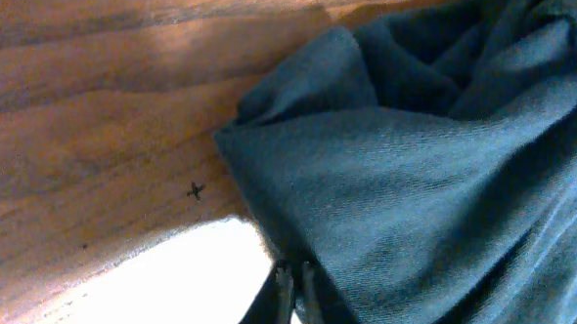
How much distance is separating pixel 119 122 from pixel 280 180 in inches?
1.87

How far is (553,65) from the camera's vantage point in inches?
4.69

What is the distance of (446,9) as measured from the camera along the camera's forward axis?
4.84 inches

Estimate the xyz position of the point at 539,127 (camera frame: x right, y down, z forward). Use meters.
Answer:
(0.099, -0.014, 0.121)

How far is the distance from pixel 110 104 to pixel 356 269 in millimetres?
93

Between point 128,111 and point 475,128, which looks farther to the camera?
point 475,128

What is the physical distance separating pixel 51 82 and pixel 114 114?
0.015 m

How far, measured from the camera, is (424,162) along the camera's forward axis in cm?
10.9

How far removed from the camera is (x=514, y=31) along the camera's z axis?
11.8 cm

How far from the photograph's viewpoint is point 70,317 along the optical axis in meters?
0.094

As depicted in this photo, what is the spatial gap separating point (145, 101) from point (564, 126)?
16.2 centimetres

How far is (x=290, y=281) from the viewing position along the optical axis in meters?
0.079

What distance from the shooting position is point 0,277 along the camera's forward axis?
0.084 m

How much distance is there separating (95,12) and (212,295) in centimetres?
9.4

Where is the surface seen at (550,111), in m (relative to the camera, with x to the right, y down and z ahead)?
(0.102, -0.020, 0.119)

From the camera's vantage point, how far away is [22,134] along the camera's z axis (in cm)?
7.9

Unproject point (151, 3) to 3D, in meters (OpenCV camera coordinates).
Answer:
(-0.036, -0.042, 0.084)

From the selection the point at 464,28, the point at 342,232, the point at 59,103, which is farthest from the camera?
the point at 464,28

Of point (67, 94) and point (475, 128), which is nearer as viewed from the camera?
point (67, 94)

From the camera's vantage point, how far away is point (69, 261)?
90 millimetres

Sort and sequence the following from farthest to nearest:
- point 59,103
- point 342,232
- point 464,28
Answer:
point 464,28 > point 342,232 > point 59,103

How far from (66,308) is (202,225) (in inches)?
1.73
